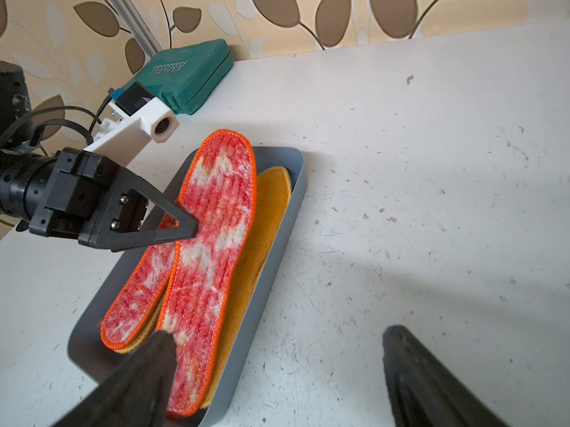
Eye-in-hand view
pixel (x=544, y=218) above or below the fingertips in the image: above
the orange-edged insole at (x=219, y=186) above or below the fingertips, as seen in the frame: above
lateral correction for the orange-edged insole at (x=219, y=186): 5.6 centimeters to the left
